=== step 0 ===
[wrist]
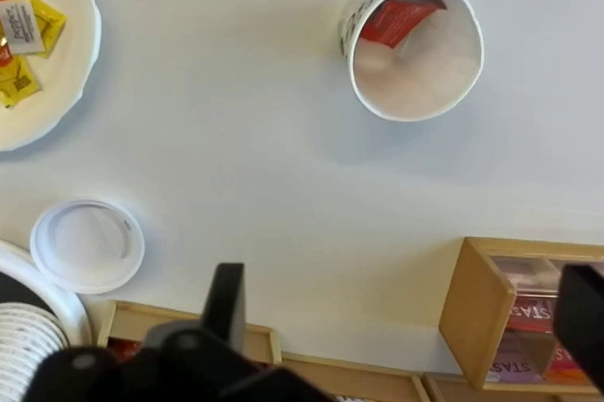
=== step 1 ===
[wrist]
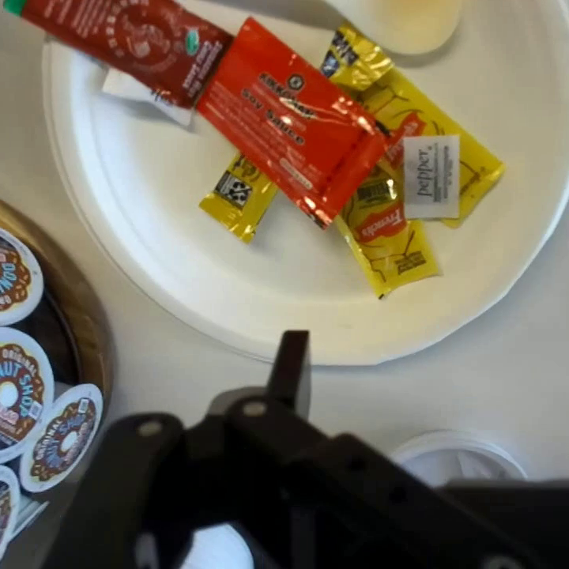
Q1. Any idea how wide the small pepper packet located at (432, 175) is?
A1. 2.5 cm

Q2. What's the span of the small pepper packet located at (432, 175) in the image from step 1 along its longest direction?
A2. 3.7 cm

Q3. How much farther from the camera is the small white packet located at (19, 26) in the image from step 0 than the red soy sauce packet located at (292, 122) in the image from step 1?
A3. 18.9 cm

